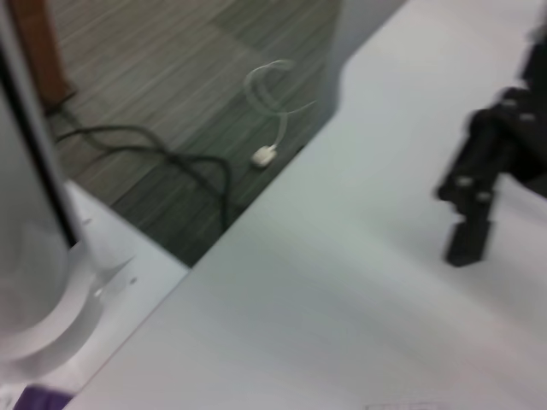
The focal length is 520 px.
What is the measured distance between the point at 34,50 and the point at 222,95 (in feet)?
1.540

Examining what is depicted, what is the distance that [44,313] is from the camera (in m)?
0.675

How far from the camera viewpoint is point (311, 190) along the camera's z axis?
1.172ft

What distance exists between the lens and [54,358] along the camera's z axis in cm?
72.8

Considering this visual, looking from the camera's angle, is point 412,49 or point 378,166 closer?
point 378,166

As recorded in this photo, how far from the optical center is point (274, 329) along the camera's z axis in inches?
11.87

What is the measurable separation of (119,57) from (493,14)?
120.4 centimetres

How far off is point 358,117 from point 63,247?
1.443 feet

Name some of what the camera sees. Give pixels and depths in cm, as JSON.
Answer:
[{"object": "floor", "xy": [226, 128], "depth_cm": 137.3}]

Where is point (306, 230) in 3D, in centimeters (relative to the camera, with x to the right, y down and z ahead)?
(1.8, 1.6, 34.0)

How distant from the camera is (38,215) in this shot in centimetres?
57.9

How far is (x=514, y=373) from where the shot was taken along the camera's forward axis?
305mm

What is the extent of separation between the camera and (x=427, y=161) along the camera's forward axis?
38.3cm

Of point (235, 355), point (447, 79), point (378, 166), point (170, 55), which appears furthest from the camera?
point (170, 55)

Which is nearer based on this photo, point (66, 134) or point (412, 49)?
point (412, 49)

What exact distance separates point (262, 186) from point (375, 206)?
3.076 ft

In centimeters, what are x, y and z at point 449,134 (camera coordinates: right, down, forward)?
(13.0, -5.5, 40.0)

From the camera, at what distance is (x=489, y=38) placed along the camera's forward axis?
18.34 inches
